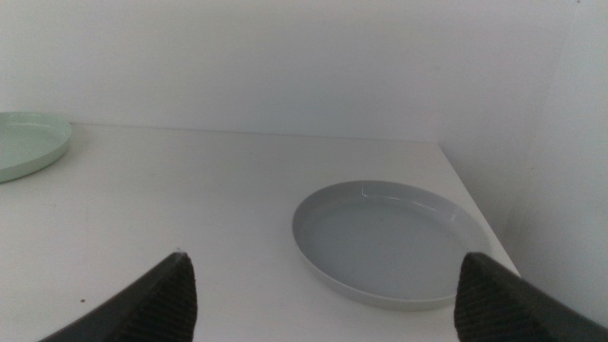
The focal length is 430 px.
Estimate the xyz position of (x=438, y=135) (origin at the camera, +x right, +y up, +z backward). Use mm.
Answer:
(200, 52, -641)

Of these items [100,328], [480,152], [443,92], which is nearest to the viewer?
[100,328]

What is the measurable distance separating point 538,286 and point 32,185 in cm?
64.4

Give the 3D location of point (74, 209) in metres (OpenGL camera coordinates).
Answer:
(-0.227, -0.039, -0.428)

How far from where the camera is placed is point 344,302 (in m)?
0.347

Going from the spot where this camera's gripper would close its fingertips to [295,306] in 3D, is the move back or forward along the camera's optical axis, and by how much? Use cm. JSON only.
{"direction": "forward", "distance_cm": 22.3}

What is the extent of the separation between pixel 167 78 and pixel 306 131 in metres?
0.209

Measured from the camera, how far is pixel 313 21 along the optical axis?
22.19 inches

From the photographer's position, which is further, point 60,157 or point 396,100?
point 396,100

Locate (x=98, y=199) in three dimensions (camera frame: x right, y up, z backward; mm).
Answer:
(-214, -31, -448)

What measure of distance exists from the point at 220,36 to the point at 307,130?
0.178 meters

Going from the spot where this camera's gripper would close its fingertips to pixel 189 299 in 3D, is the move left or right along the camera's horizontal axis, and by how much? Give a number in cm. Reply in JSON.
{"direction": "left", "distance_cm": 3.6}

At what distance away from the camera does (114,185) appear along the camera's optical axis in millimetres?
475

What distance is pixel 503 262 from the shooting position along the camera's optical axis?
1.313 feet

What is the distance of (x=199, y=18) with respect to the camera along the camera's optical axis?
561 millimetres

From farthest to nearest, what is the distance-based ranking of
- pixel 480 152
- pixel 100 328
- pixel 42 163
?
pixel 480 152, pixel 42 163, pixel 100 328

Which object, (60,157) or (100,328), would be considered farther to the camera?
(60,157)

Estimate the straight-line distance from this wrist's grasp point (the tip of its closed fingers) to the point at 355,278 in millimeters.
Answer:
258

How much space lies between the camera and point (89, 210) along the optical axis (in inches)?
16.94

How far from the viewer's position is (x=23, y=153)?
521mm

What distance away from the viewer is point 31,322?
308 millimetres

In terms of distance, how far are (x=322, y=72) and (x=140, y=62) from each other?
250 millimetres

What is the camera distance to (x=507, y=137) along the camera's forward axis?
64.1 cm

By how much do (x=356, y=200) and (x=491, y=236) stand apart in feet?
0.457

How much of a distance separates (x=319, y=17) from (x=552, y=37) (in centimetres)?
31.1

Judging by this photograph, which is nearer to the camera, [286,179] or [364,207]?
[364,207]

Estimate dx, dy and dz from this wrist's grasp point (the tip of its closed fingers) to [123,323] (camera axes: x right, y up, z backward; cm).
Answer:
(-4.0, 0.3, 3.9)
